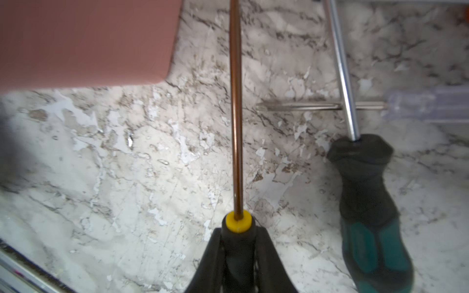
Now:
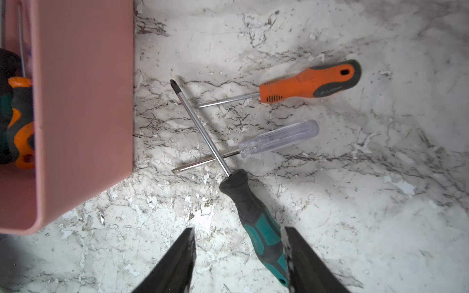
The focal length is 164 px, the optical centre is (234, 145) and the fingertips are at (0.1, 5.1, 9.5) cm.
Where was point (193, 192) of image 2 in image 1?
[272, 146]
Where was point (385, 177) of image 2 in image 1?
out of view
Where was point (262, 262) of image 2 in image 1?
[356, 277]
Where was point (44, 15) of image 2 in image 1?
out of view
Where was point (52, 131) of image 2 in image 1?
out of view
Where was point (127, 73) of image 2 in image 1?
out of view
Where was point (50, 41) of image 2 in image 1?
out of view
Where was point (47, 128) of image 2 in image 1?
out of view
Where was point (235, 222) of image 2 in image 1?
[319, 205]
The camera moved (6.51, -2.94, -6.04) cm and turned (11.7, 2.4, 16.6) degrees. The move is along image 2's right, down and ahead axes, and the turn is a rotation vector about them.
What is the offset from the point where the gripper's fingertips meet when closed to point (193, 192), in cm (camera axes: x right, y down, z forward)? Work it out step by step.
In image 1: (272, 146)
Lens distortion: small
Without the rotation = (272, 146) rotated by (-11.7, -2.4, -16.6) degrees = (269, 169)
Disparity in x = 269 - 193 = 76 px
Pixels from centre = 269 - 234 = 35 px
Depth = (focal length · move right - pixels from centre · move ahead) / disparity = (164 · 6.51 - 35 · (-6.04)) / 76 = (1067.64 - (-211.4)) / 76 = 1279.04 / 76 = 16.8 cm
Right of the camera ≈ -4.3 cm
Down from the camera ≈ 4.5 cm
From the fingertips = (right, down, depth) - fingertips = (-4.3, 4.5, 16.8) - (0.1, 5.1, 9.5) = (-4.4, -0.6, 7.3) cm
Between the fingers? no
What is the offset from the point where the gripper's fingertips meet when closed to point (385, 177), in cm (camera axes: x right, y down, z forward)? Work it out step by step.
In image 1: out of view, so can't triangulate
Depth ≈ 15.8 cm
Right of the camera ≈ 14.5 cm
Down from the camera ≈ 2.8 cm
From the fingertips = (right, down, depth) - fingertips = (14.5, 2.8, 15.8) - (0.1, 5.1, 9.5) = (14.4, -2.3, 6.3) cm
Between the fingers? no
